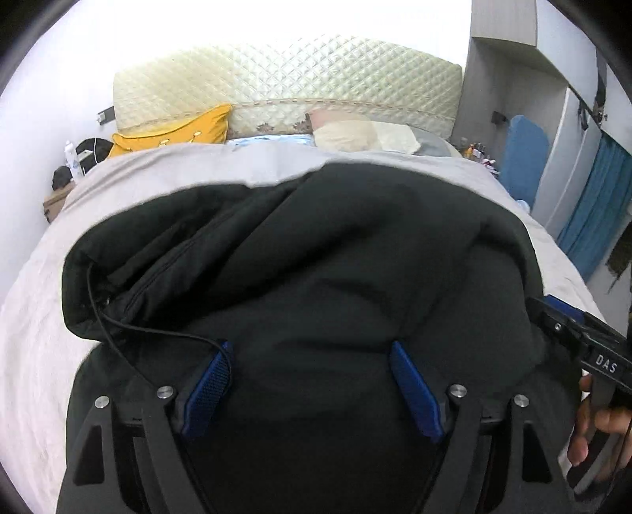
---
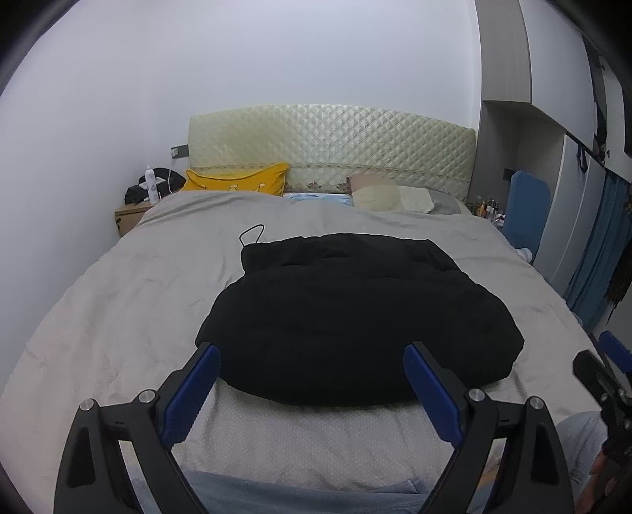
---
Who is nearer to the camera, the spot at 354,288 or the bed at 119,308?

spot at 354,288

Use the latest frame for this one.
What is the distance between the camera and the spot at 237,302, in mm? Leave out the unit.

350

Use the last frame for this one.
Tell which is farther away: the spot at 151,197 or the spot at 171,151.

spot at 171,151

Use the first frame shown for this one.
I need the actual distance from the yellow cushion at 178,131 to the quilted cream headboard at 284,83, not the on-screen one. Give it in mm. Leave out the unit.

498

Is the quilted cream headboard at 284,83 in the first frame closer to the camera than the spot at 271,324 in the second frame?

no

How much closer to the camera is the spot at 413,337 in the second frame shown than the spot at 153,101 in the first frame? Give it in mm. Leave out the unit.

419

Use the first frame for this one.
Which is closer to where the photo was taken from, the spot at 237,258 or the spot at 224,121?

spot at 237,258

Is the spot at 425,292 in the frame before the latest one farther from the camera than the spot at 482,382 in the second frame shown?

no

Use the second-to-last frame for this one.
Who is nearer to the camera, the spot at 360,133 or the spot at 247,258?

spot at 247,258

